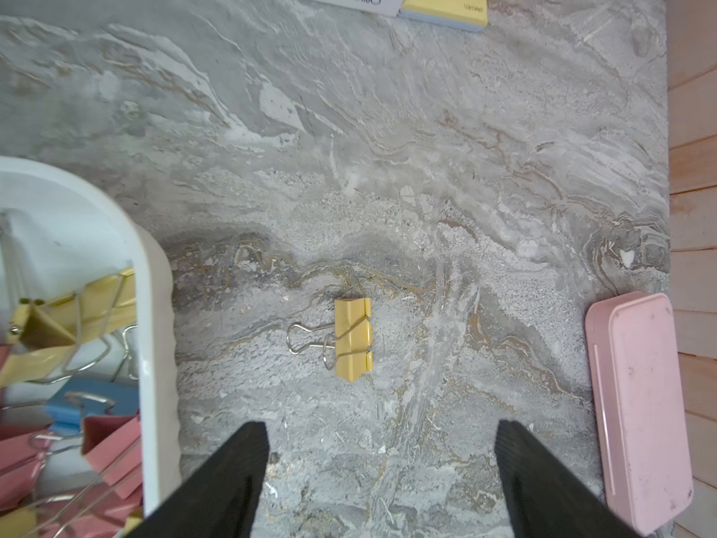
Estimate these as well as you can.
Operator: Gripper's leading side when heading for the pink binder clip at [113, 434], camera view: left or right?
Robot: Left
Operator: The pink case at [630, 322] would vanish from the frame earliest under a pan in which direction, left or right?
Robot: Left
